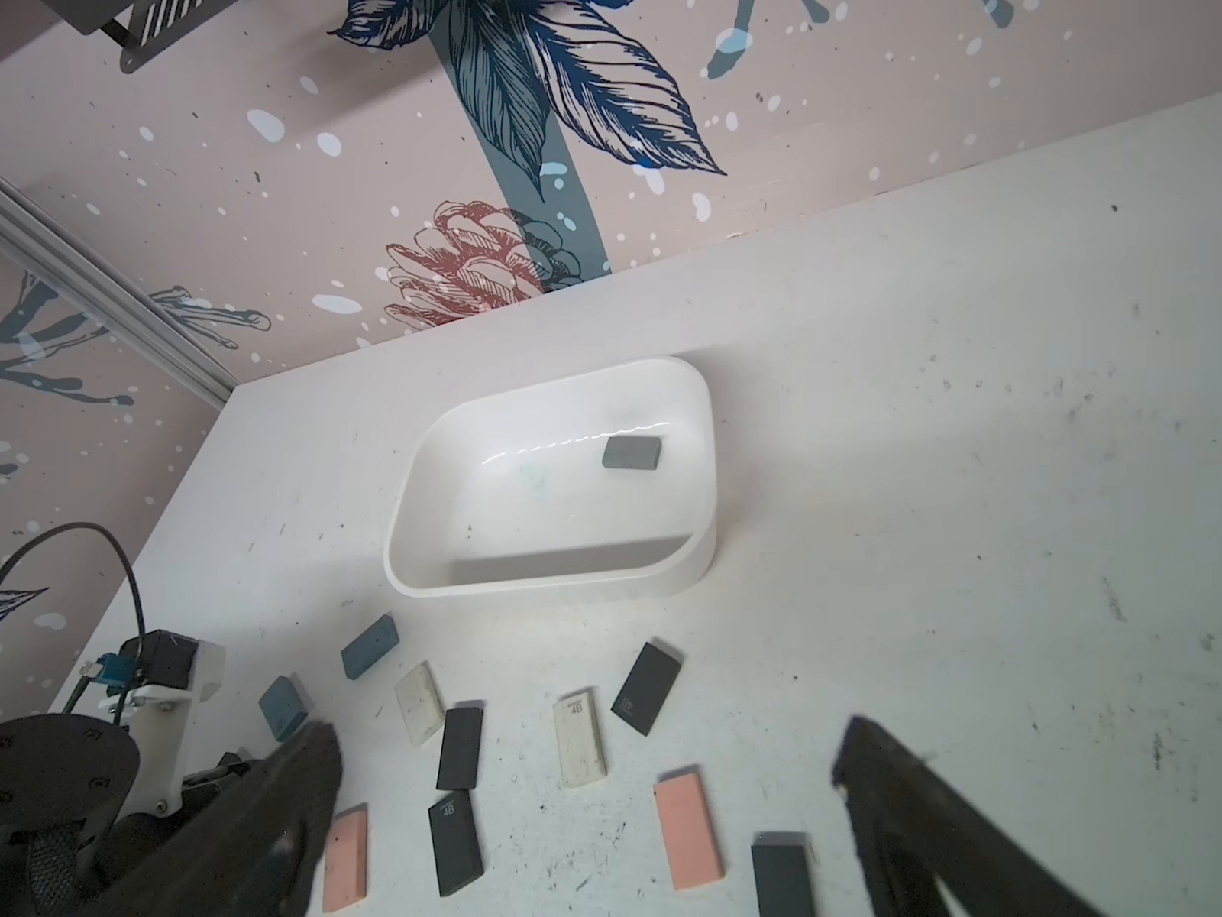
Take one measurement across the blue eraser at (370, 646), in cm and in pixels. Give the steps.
Actual size ≈ 5.3 cm
Edges: (343, 669), (395, 625)
Size in the image = √((395 − 343)² + (669 − 625)²) = 68 px
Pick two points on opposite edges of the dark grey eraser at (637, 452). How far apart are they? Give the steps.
Actual size ≈ 4.6 cm
Edges: (604, 451), (660, 453)
Size in the image = √((660 − 604)² + (453 − 451)²) = 56 px
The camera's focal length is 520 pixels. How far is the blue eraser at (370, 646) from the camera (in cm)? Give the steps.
Distance from the camera = focal length × actual size / size in the image = 520 × 5.3 / 68 = 40.5 cm
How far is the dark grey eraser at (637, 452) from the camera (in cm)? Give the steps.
Distance from the camera = focal length × actual size / size in the image = 520 × 4.6 / 56 = 42.7 cm
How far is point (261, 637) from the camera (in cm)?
47.4
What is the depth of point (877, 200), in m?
0.483
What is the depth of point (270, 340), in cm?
72.5
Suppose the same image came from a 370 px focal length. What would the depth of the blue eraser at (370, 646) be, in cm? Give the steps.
Distance from the camera = focal length × actual size / size in the image = 370 × 5.3 / 68 = 28.8 cm
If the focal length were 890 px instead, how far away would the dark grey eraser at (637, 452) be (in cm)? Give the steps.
Distance from the camera = focal length × actual size / size in the image = 890 × 4.6 / 56 = 73.1 cm
